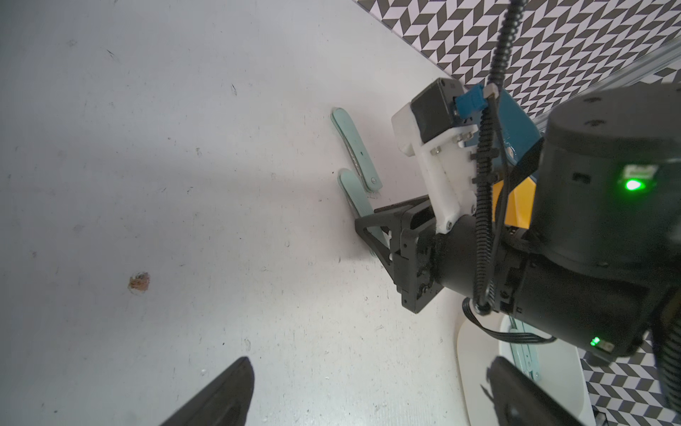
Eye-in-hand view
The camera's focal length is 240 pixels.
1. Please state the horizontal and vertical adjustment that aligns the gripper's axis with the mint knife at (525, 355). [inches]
Right 10.9 in / down 10.7 in.
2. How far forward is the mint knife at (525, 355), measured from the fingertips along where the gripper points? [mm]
~208 mm.
